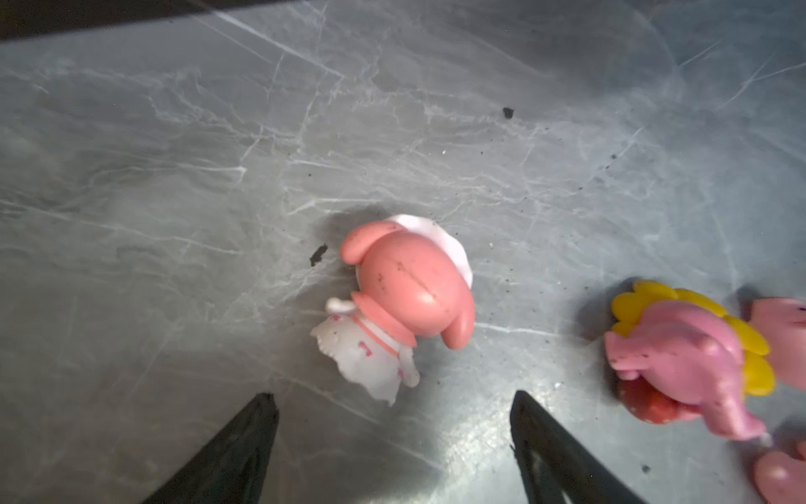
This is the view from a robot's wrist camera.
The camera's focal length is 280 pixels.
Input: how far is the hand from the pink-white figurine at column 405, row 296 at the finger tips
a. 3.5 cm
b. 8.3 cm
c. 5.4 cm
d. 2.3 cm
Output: a
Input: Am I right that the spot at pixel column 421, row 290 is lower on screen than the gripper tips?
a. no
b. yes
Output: a
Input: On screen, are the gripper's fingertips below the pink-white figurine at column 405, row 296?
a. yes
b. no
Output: a
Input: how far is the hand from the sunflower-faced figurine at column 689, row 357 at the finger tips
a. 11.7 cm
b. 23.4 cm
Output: a
